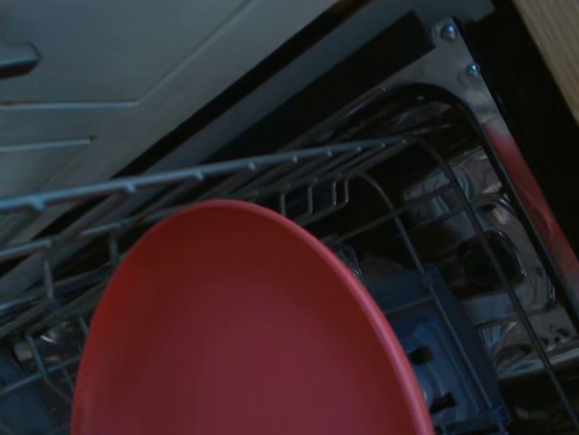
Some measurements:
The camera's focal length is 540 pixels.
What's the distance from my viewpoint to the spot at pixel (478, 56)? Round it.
0.29 m
